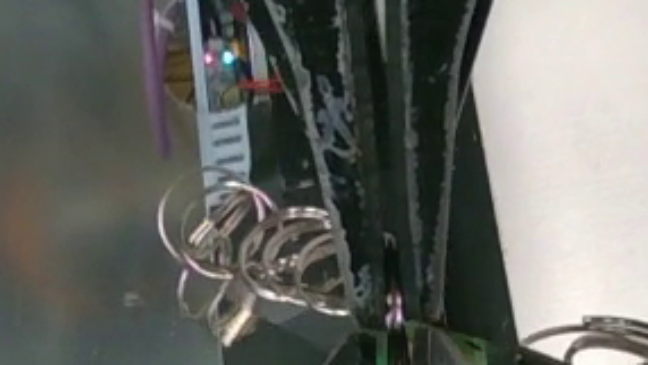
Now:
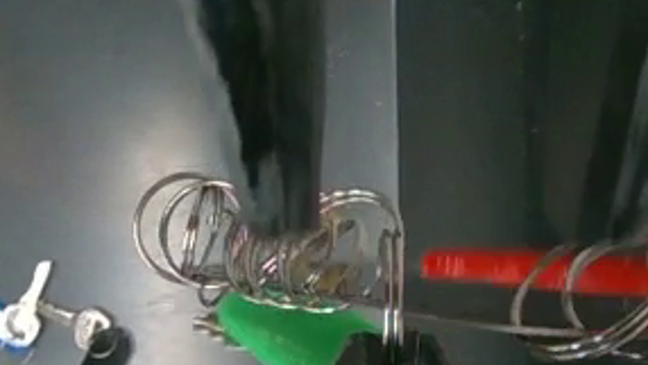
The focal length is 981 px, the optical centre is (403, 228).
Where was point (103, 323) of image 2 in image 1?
out of view
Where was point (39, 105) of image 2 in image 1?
out of view
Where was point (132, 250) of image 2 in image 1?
out of view
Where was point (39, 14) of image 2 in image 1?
out of view
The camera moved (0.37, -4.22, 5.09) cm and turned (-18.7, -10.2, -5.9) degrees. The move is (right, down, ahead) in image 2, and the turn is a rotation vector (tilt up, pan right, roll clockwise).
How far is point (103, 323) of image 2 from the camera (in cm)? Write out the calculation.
Same point in image 1: out of view, so can't triangulate
Estimated depth ≈ 56.6 cm
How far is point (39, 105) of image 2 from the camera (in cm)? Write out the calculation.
Same point in image 1: out of view, so can't triangulate
Estimated depth ≈ 57.2 cm
